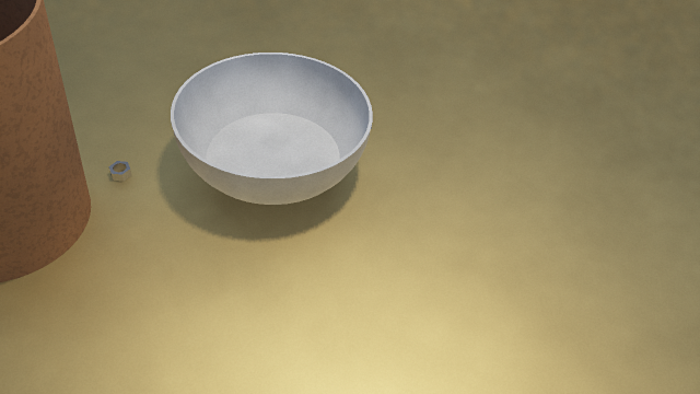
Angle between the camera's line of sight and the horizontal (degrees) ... 46
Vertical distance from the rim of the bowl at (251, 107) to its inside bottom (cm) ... 3
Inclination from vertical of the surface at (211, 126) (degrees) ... 40
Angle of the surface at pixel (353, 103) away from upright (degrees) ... 13
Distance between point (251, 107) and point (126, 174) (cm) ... 8
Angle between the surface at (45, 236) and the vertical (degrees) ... 3
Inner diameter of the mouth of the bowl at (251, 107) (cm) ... 10
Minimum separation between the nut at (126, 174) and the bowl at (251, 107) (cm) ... 3
